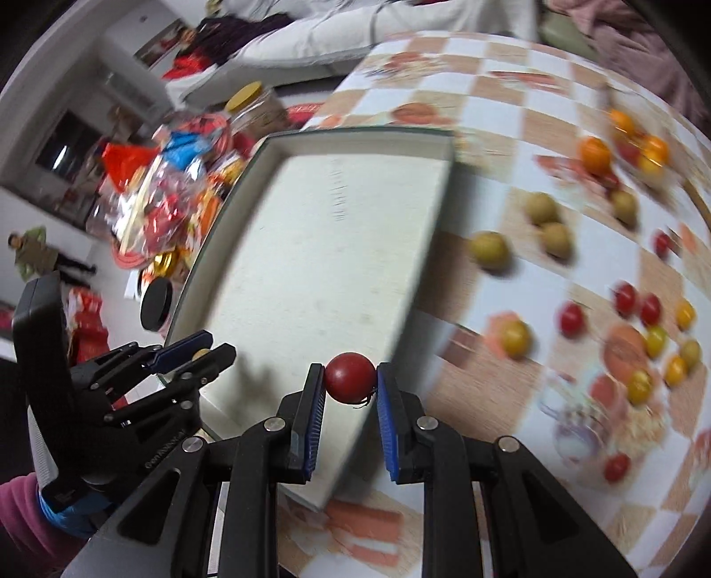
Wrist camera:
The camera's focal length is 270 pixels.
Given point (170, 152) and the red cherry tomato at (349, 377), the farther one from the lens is point (170, 152).
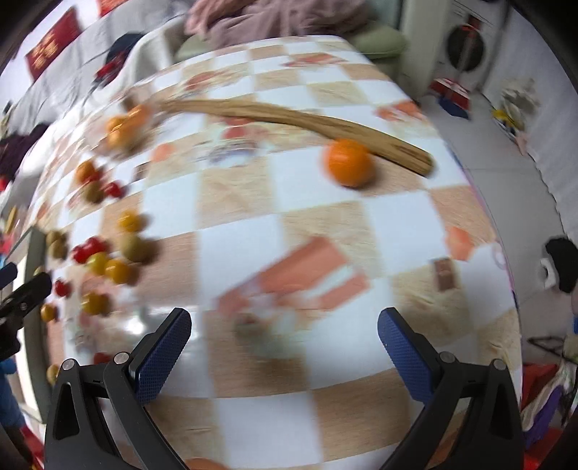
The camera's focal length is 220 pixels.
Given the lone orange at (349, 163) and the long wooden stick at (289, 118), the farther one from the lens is the long wooden stick.
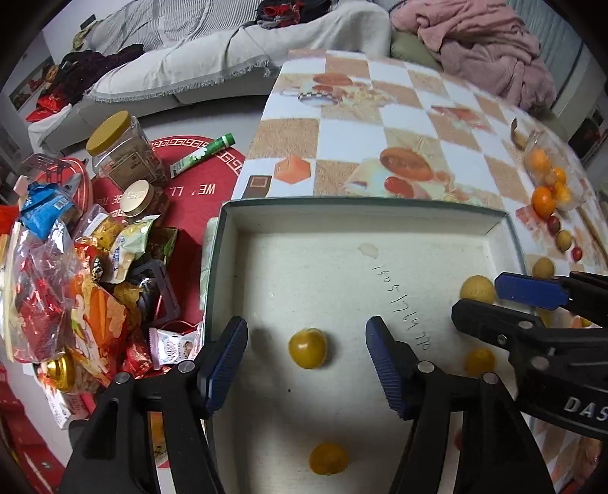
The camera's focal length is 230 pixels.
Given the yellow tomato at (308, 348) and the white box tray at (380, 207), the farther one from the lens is the white box tray.
